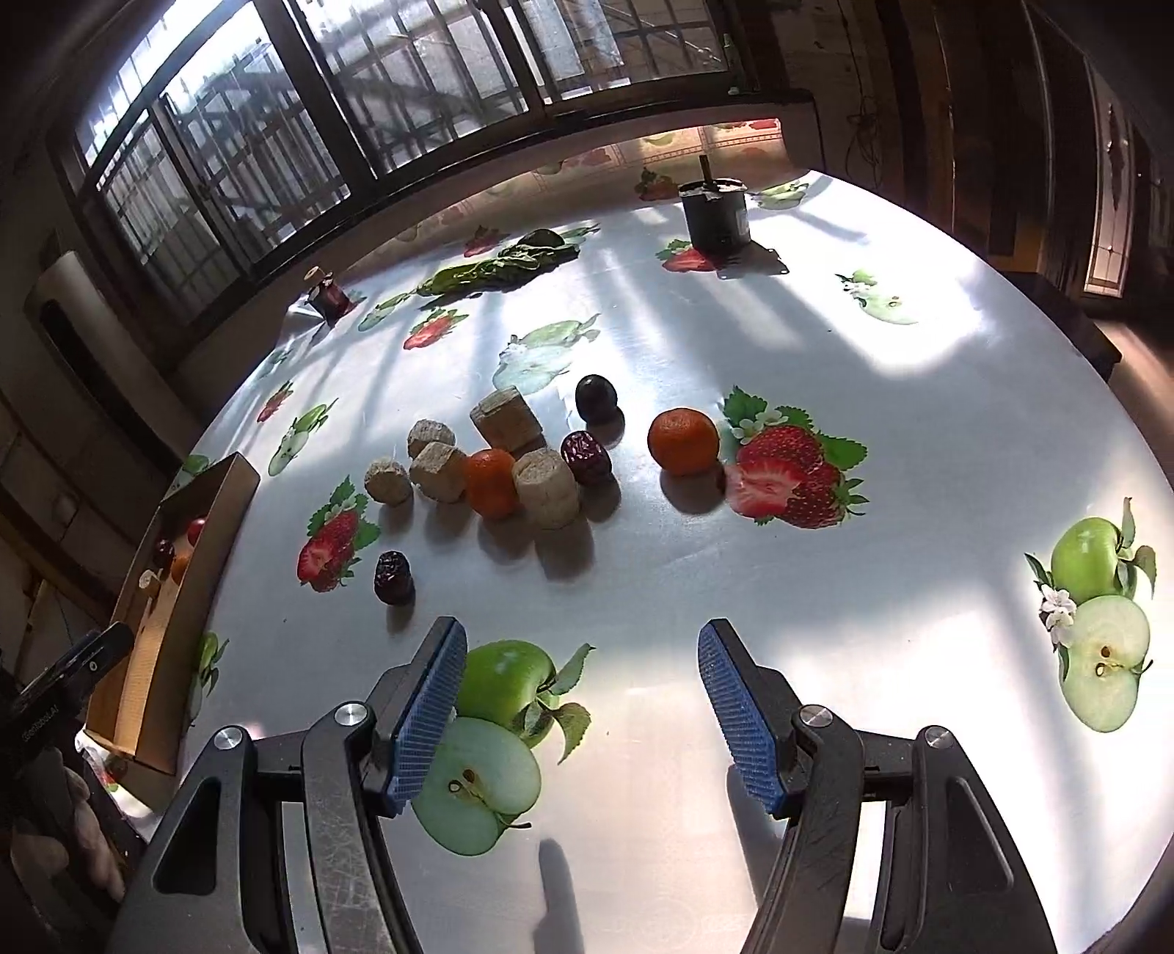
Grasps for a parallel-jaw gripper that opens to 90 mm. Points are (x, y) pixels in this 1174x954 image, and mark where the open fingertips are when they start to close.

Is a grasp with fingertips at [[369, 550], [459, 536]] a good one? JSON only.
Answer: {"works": false, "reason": "misses"}

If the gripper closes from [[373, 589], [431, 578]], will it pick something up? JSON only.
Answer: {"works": true}

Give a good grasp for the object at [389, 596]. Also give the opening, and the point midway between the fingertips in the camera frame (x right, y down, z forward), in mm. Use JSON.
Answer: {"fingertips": [[380, 644], [427, 530]], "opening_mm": 66, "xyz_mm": [-88, 39, 211]}

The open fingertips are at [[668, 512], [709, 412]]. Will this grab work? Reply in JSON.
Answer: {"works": true}

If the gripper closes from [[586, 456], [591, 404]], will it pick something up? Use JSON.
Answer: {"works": false, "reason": "finger_hits_object"}

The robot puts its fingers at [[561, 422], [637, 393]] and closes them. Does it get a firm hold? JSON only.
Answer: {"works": true}

